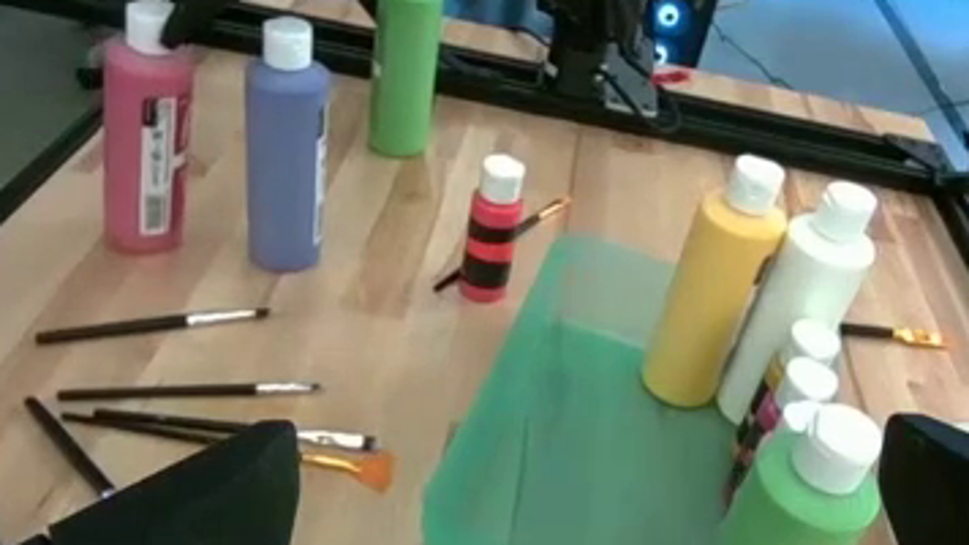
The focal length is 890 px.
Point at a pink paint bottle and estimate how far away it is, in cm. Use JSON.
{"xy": [148, 72], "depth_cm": 50.1}
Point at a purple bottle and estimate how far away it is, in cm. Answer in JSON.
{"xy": [289, 77], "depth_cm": 51.2}
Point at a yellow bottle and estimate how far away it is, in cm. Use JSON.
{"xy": [736, 224], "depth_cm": 47.4}
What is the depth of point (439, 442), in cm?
50.4
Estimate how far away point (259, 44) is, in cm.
83.5
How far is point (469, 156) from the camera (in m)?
0.76
